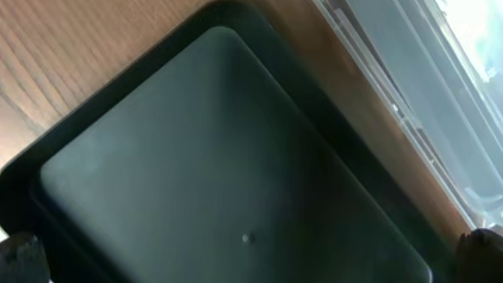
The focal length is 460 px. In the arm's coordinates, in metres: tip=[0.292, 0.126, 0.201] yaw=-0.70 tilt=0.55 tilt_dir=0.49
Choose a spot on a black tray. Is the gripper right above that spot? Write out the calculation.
Black tray: pixel (213, 206)
Where the gripper would land: (175, 162)
Offset right in the image ~ 0.025 m
Offset up in the image ~ -0.028 m
Image right, in the arm's axes = (cos(yaw), sin(yaw)) = (cos(-0.70), sin(-0.70)) = (0.765, -0.644)
Image up, in the arm's axes = (-sin(yaw), cos(yaw)) = (0.644, 0.765)
Move = offset right * image right + offset up * image up = 0.025 * (0.765, -0.644) + (-0.028) * (0.644, 0.765) = (0.001, -0.038) m
Target = tip + move = (0.292, 0.126) + (0.001, -0.038) = (0.293, 0.088) m
Length of the move = sqrt(0.001**2 + (-0.038)**2) = 0.038 m
Lined up (within 0.02 m)? 0.038 >= 0.02, so no
